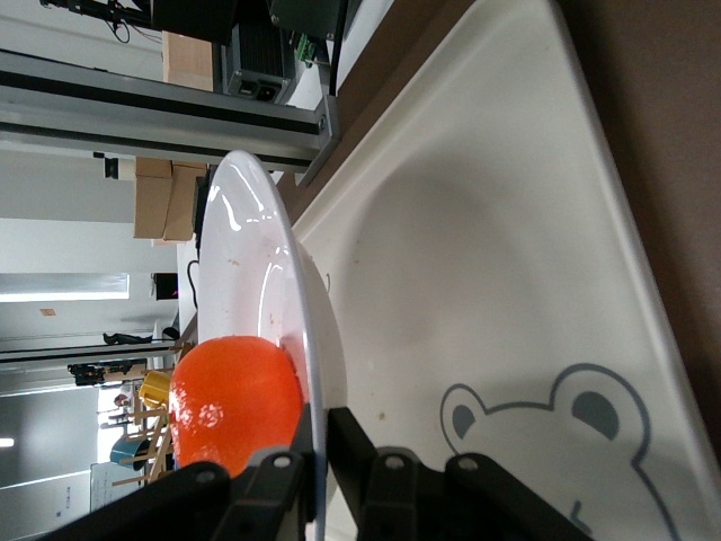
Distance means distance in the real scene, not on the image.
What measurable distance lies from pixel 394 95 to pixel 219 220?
0.131m

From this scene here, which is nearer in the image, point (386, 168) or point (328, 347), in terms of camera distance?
point (328, 347)

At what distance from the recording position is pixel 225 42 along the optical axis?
0.408 m

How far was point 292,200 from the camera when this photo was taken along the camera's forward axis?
433mm

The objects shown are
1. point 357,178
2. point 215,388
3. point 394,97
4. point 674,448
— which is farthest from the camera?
point 357,178

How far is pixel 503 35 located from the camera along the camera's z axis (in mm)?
186

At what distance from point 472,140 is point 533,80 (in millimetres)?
38

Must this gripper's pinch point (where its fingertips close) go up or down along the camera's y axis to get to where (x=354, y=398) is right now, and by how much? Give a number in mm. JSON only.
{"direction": "down", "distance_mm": 28}

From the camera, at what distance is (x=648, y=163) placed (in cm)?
13.7

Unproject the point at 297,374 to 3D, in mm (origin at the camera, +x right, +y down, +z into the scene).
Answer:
(-32, 50, 212)

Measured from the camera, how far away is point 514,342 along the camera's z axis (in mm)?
181

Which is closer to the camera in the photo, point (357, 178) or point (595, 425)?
point (595, 425)

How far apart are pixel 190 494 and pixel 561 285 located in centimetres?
13.7

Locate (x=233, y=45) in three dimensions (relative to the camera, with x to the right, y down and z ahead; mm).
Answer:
(-126, -220, 419)

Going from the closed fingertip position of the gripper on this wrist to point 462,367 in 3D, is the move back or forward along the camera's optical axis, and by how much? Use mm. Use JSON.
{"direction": "forward", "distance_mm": 45}

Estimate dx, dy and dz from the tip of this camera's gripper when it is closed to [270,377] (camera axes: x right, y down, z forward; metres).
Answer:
(-0.033, -0.010, 0.042)

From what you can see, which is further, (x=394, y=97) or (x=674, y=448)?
(x=394, y=97)

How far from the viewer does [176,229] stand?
1.049 meters

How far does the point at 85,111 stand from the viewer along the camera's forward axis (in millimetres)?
271

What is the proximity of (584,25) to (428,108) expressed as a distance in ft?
0.293

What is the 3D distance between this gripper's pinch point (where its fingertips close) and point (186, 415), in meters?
0.072

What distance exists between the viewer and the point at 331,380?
15.5 centimetres

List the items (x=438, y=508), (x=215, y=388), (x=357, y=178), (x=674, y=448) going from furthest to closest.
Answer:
1. (x=357, y=178)
2. (x=215, y=388)
3. (x=674, y=448)
4. (x=438, y=508)

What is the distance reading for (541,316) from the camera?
0.169 metres

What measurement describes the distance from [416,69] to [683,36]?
0.144 m

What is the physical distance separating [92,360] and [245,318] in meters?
1.183

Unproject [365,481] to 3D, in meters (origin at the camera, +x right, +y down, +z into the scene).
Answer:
(0.001, 0.054, 0.112)
